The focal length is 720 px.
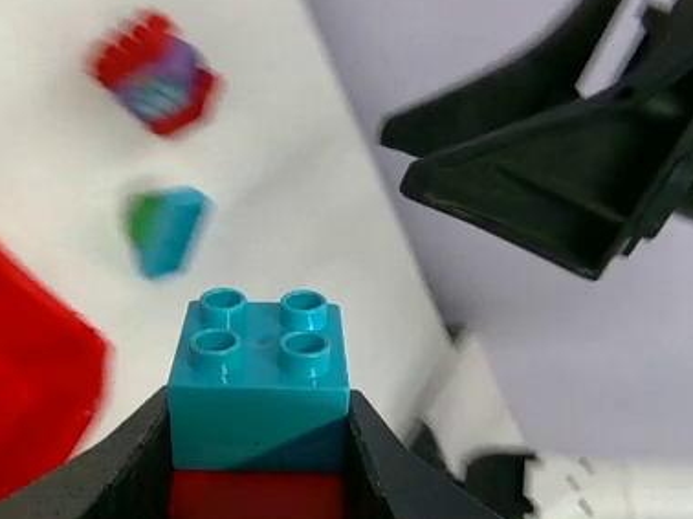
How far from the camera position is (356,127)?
81.5cm

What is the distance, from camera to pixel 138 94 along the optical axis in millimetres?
520

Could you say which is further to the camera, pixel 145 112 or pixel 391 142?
pixel 145 112

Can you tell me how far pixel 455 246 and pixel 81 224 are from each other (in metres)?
0.503

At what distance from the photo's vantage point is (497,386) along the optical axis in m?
0.937

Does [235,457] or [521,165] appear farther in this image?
[521,165]

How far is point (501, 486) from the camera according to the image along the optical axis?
60.4 centimetres

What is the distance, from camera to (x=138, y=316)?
49.7cm

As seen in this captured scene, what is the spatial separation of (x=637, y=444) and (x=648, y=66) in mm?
752

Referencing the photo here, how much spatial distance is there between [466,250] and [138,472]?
79.2cm

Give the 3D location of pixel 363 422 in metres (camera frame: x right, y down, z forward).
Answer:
(0.003, 0.028, 0.121)

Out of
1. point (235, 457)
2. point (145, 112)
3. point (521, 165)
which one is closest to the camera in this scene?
point (235, 457)

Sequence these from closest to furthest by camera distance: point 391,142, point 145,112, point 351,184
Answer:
point 391,142
point 145,112
point 351,184

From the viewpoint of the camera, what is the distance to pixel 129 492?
0.299 feet

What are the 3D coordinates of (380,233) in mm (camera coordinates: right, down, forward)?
(36, -27, 804)

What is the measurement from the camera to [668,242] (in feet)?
2.553

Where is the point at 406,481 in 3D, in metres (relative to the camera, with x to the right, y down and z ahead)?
(0.008, 0.030, 0.095)

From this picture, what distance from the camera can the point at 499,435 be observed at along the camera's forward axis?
0.915 meters

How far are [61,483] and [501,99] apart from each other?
275 millimetres

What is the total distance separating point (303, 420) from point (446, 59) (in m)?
0.711

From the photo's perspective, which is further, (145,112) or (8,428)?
(145,112)

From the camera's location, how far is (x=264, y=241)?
63.3 cm

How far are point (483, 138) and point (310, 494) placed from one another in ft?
0.585
